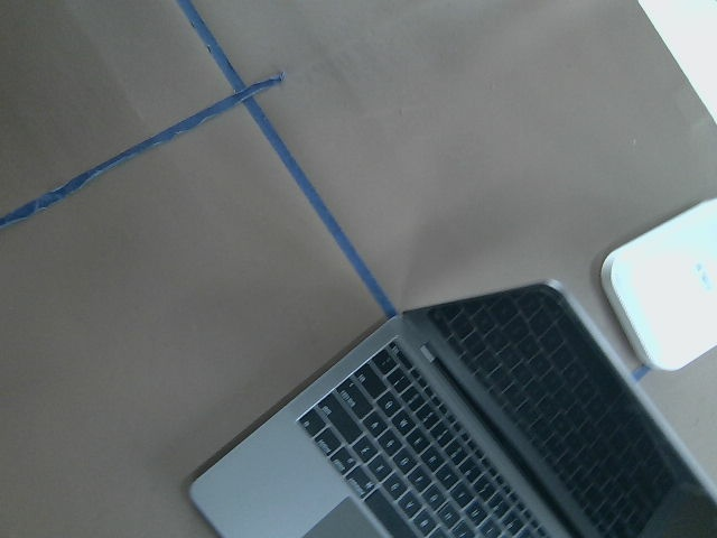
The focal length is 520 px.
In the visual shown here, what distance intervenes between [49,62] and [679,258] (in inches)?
22.33

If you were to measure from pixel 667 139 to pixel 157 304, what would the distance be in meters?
0.501

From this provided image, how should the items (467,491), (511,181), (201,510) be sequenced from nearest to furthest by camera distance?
(201,510) → (467,491) → (511,181)

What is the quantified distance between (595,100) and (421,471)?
0.382 m

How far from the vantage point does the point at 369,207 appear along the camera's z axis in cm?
44.4

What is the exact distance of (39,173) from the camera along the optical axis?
0.393 m

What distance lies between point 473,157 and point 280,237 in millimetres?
188

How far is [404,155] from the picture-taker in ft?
1.498

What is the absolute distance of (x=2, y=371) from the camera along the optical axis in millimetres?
372

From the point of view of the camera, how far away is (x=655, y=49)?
52.8cm

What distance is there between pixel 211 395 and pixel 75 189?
188mm

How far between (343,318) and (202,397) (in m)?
0.125

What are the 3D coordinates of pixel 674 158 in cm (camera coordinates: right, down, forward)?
(31.4, -11.3, 51.6)

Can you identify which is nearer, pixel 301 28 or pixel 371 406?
pixel 371 406

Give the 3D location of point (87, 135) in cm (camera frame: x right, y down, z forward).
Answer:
(-21.0, -10.6, 40.4)

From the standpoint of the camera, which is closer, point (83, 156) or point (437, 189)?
point (83, 156)

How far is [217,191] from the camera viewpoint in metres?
0.419

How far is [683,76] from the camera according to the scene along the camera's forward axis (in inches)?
20.90

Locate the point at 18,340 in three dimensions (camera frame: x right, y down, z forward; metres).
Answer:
(-0.247, 0.049, 0.377)

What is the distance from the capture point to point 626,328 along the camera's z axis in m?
0.478

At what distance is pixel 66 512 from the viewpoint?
0.370 meters

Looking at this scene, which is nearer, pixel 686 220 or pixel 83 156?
pixel 83 156

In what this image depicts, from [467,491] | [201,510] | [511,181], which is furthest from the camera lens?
[511,181]
